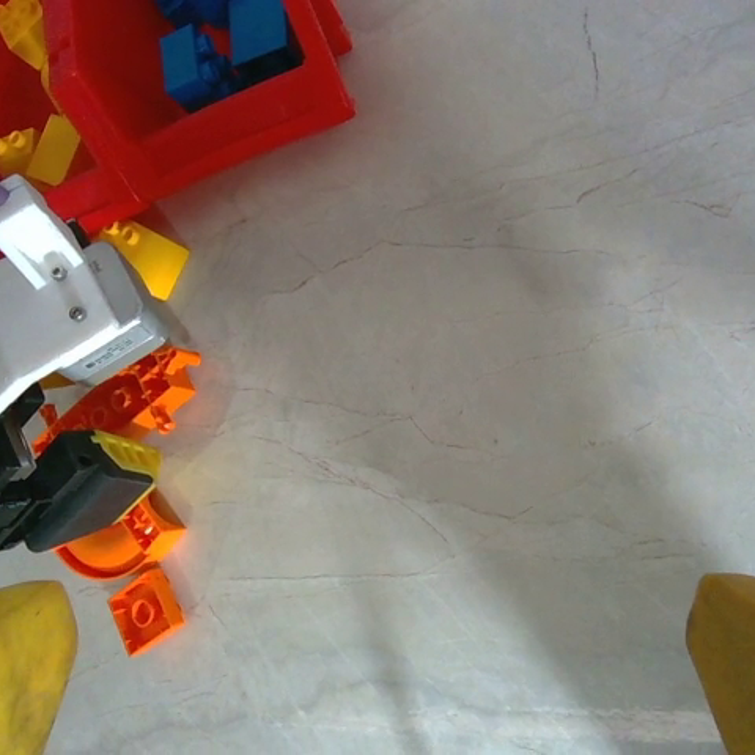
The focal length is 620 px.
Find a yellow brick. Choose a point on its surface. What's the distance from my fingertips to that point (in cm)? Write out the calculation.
Where the fingertips would meet: at (380, 612), depth ≈ 9.3 cm
Yellow brick: at (154, 255), depth ≈ 33.4 cm
Forward = object depth − fingertip depth = 33.4 − 9.3 = 24.1 cm
Right of the fingertips ≈ -11.8 cm
Down from the fingertips ≈ -10.3 cm
Distance = √(forward² + right² + down²) = √(24.1² + (-11.8)² + (-10.3)²) = 28.7 cm
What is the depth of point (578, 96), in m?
0.273
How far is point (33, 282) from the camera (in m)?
0.219
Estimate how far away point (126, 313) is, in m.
0.223
